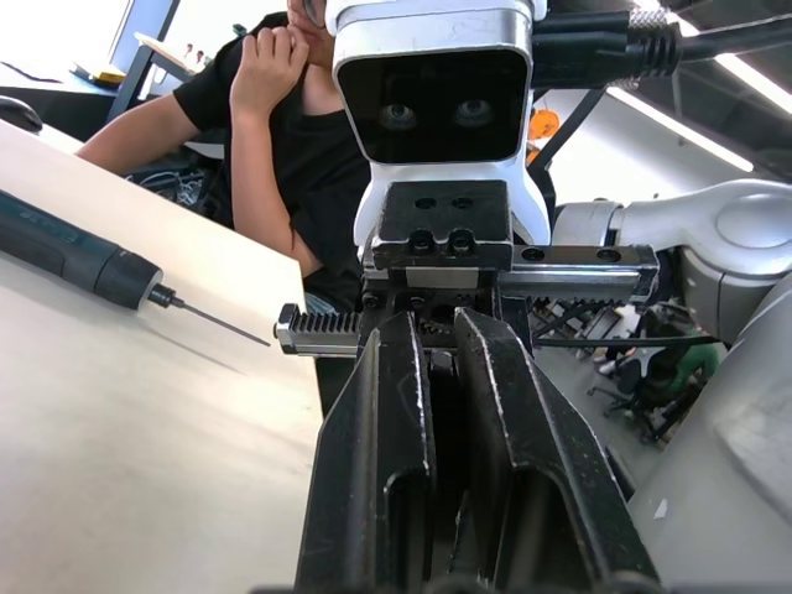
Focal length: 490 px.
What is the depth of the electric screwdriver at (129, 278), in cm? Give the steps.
Real span ≈ 3.7 cm
Edges: (117, 305), (139, 257)
Apparent span = √((139 - 117)² + (305 - 257)²) = 53 px
Distance = focal length · real span / apparent span = 490 · 3.7 / 53 = 34.2 cm
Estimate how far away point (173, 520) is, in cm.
24.1
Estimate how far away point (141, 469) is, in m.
0.254
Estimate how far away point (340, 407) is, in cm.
6.8
